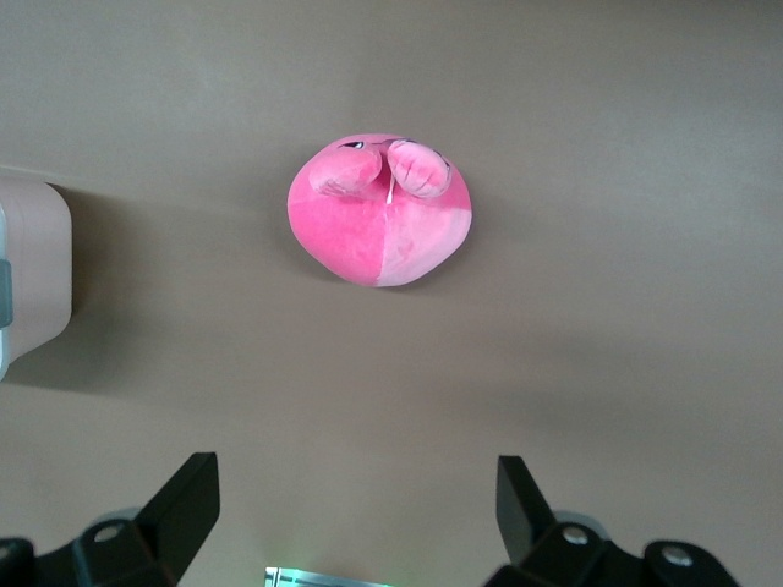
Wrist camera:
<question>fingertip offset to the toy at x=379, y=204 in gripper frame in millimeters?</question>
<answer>Right by 0 mm, up by 109 mm, forward by 262 mm</answer>
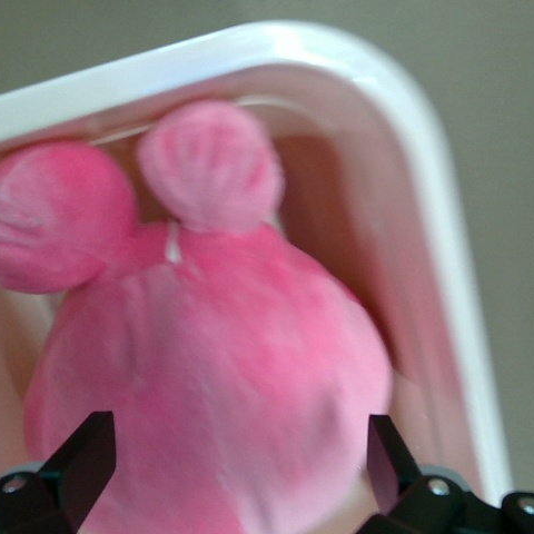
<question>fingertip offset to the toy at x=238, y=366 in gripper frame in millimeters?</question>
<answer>Left by 3 mm, up by 20 mm, forward by 10 mm</answer>
